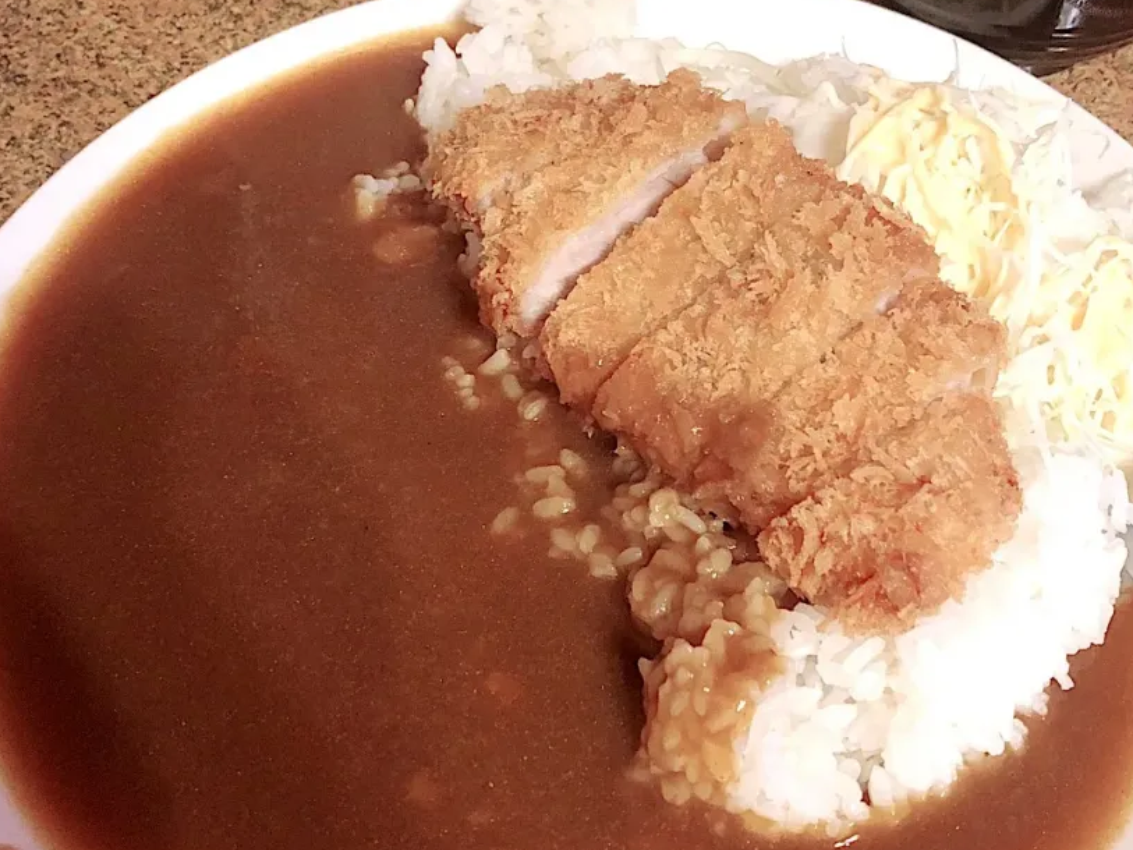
Roughly how far is the tonkatsu cutlet at column 746, row 330 from the shredded cabbage at column 1038, row 261 in the actual scene? Measure in mm. Format: JSON
Answer:
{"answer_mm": 68}
So how far away from us is the shredded cabbage in this picture? Measure in mm. Format: JSON
Answer:
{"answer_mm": 421}
what is distance of the tonkatsu cutlet at column 746, row 330 to the camera
Measure in mm. Format: JSON
Answer:
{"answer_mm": 400}
